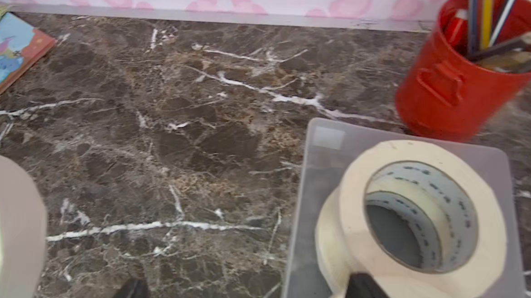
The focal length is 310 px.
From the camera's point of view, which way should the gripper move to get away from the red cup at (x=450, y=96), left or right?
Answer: left
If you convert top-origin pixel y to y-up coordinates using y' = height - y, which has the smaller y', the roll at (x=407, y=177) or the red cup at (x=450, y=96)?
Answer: the roll
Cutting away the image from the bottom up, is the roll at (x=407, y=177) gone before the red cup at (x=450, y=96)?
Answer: yes
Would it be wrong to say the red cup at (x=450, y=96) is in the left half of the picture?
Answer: yes
